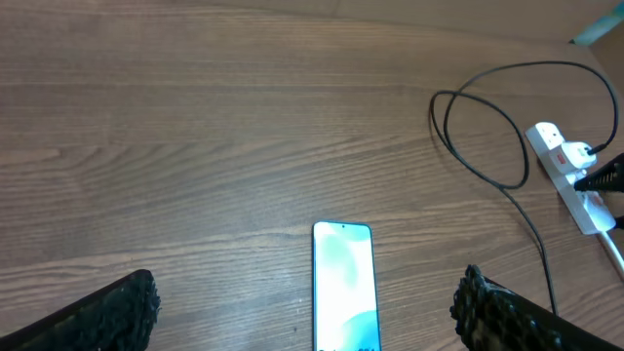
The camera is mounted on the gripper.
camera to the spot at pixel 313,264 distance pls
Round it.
36cm

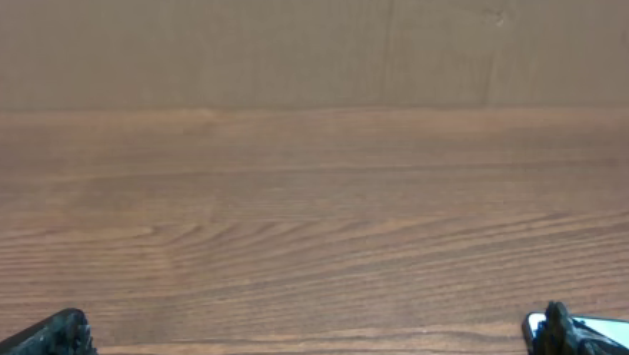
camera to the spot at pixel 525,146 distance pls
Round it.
54cm

